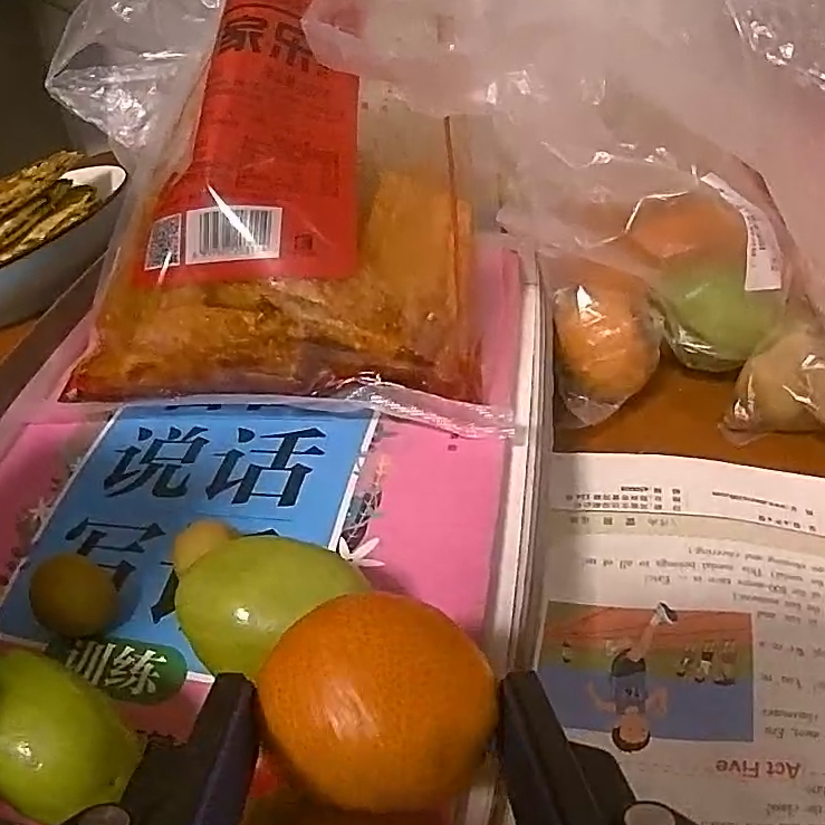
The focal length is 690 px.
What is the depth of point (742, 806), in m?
0.143
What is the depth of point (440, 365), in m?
0.235
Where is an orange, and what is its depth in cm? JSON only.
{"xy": [374, 691], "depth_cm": 10.3}
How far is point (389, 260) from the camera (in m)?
0.234
